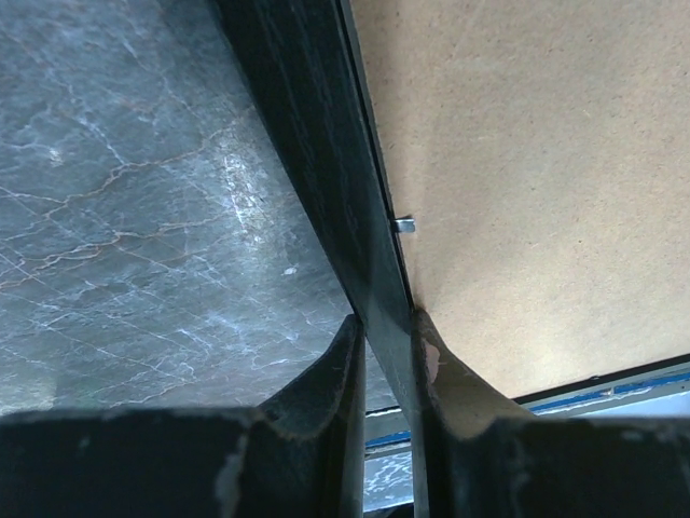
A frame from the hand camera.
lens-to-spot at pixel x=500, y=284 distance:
14.8 centimetres.
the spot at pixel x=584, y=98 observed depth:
9.2 centimetres.
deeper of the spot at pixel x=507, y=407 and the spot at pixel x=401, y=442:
The spot at pixel x=401, y=442.
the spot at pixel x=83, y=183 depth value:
9.6 centimetres.
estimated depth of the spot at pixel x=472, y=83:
8.5 centimetres.
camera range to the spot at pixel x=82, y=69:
7.7 centimetres.
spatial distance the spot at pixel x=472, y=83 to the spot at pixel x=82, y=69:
6.5 centimetres.
